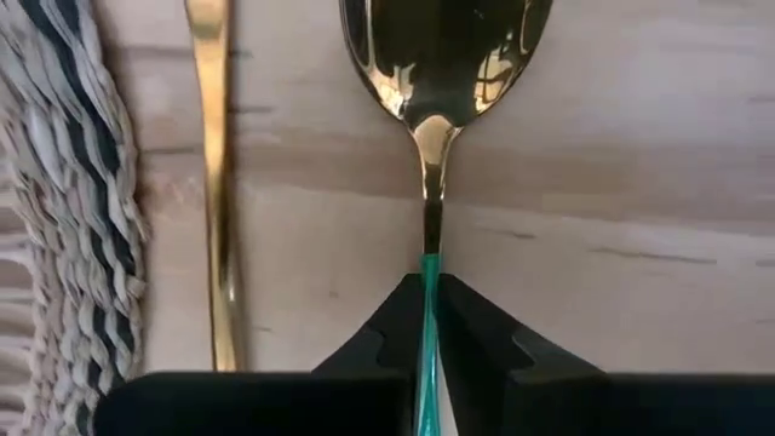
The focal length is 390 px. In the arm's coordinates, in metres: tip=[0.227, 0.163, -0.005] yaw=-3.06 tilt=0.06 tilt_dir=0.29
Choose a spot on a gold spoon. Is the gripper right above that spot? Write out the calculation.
Gold spoon: at (211, 32)
Spot straight below the gripper: (426, 286)
Gap right in the image ≈ -0.053 m
Gap up in the image ≈ 0.065 m
Image right, in the arm's axes = (cos(yaw), sin(yaw)) = (cos(-3.06), sin(-3.06)) = (-0.997, -0.082)
Image up, in the arm's axes = (-sin(yaw), cos(yaw)) = (0.082, -0.997)
Move = gap right × image right + gap up × image up = -0.053 × (-0.997, -0.082) + 0.065 × (0.082, -0.997) = (0.058, -0.060) m
New position = tip + move = (0.227, 0.163) + (0.058, -0.060) = (0.285, 0.103) m
Distance to move = √(0.058² + (-0.060)²) = 0.083 m
Lined up (within 0.02 m)? 0.083 ≥ 0.02, so no
